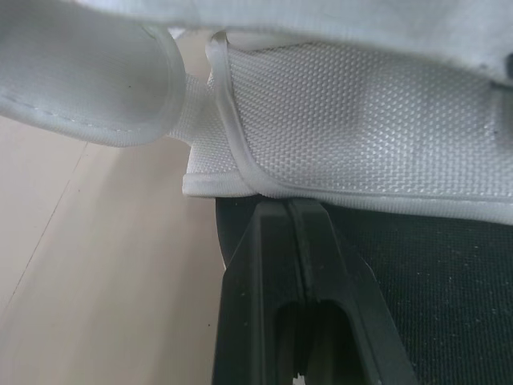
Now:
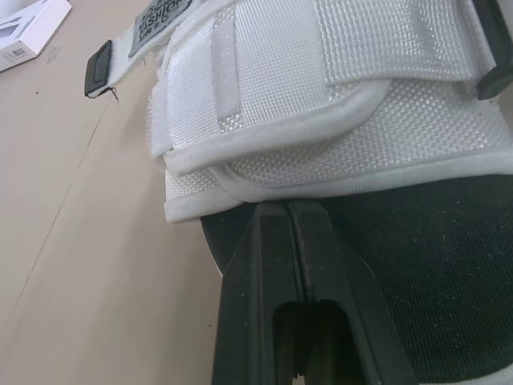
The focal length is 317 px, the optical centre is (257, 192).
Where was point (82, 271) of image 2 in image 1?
[79, 268]
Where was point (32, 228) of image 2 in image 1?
[28, 225]
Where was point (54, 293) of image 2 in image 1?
[50, 290]
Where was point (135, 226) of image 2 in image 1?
[135, 224]
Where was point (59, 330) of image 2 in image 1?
[55, 327]
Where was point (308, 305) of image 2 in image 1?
on the gripper
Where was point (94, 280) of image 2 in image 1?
[92, 277]
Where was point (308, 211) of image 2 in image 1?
on the gripper
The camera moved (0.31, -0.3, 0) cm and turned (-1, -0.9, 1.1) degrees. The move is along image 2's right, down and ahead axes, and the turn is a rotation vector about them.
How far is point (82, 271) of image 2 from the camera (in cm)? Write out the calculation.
Match in image 1: (79, 268)
Lens distortion: small
Without the rotation = (79, 268) rotated by (1, 0.9, -1.1) degrees = (88, 265)
Parallax in x = 88 - 82 = 6 px, too small to triangulate
Estimated depth ~ 16.4 cm
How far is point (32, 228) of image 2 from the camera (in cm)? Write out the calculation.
Match in image 1: (28, 225)
Lens distortion: small
Without the rotation = (28, 225) rotated by (1, 0.9, -1.1) degrees = (36, 223)
Parallax in y = 223 - 228 = -5 px, too small to triangulate
Estimated depth ~ 20.9 cm
